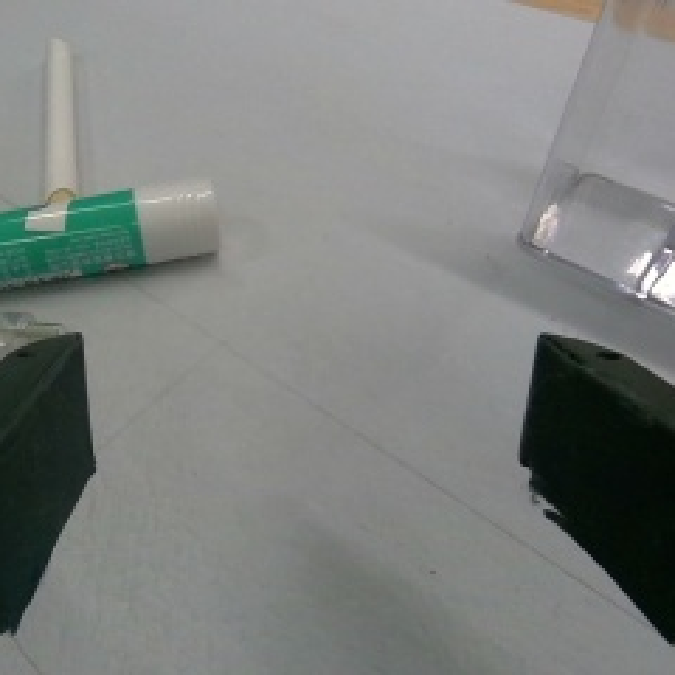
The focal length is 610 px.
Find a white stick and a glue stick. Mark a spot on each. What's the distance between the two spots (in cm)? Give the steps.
White stick: at (60, 184), depth ≈ 23.2 cm
Glue stick: at (130, 229), depth ≈ 19.4 cm
Gap in the image plane ≈ 4.2 cm
Depth gap = 23.2 - 19.4 = 3.8 cm
Total distance = √(gap in the image plane² + depth gap²) = √(4.2² + 3.8²) = 5.7 cm
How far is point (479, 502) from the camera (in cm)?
15.1
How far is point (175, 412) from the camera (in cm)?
17.1
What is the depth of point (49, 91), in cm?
28.6
